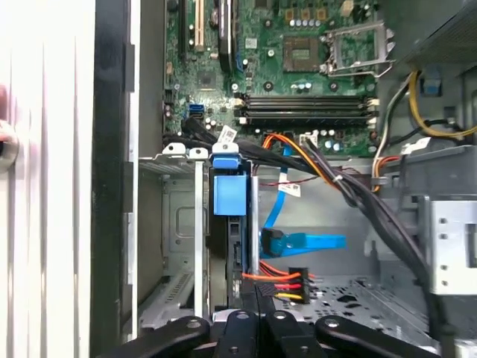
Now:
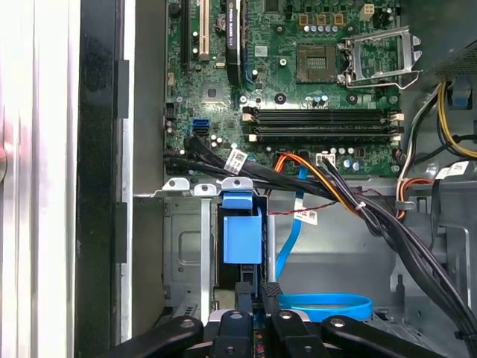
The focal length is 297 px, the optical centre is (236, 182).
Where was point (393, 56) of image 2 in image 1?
[370, 48]
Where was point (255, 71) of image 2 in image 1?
[245, 61]
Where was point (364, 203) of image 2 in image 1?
[340, 177]
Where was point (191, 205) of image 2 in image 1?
[187, 183]
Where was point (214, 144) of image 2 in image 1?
[208, 126]
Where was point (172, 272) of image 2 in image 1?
[170, 244]
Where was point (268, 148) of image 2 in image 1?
[257, 130]
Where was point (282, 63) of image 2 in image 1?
[270, 54]
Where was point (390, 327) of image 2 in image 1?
[367, 290]
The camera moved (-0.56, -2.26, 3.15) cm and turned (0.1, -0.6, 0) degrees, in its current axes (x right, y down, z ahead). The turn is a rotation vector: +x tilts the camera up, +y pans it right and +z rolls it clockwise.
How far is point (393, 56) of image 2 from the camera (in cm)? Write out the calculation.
Same point in image 1: (370, 48)
Lens distortion: small
Without the rotation = (370, 48) rotated by (-0.1, 0.6, 0) degrees = (374, 48)
Shift in x = 374 − 393 = -19 px
Pixels from centre = 374 − 236 = 138 px
Depth = (focal length × move right − pixels from centre × move ahead) / shift = (297 × (-0.56) − 138 × 3.15) / (-19) = (-166.32 − 434.7) / (-19) = -601.02 / (-19) = 31.6 cm
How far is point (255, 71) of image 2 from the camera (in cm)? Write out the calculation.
Same point in image 1: (245, 61)
Lens distortion: small
Without the rotation = (245, 61) rotated by (-0.1, 0.6, 0) degrees = (248, 62)
Shift in y = 62 − 71 = -9 px, too small to triangulate
Estimated depth ≈ 29.9 cm
